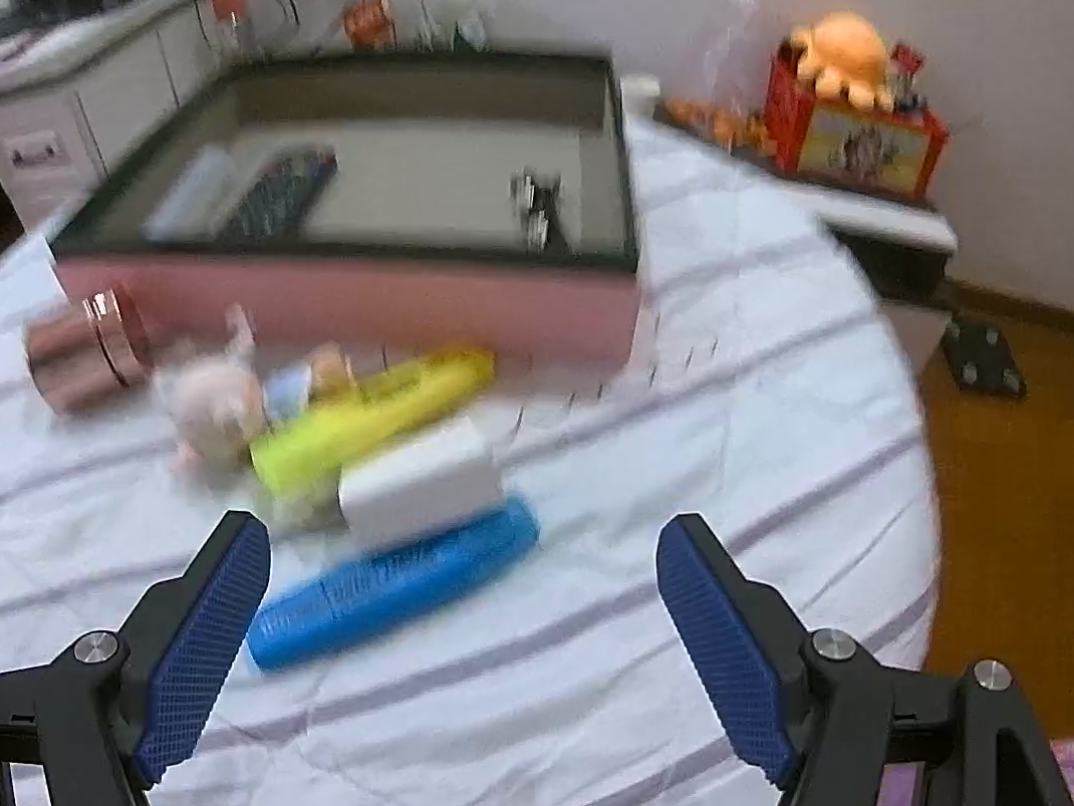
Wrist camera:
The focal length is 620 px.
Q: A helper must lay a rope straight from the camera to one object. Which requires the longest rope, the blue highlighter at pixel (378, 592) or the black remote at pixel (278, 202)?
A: the black remote
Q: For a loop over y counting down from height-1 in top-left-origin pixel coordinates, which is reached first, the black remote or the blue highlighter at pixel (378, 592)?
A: the blue highlighter
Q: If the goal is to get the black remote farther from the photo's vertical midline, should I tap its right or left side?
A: right
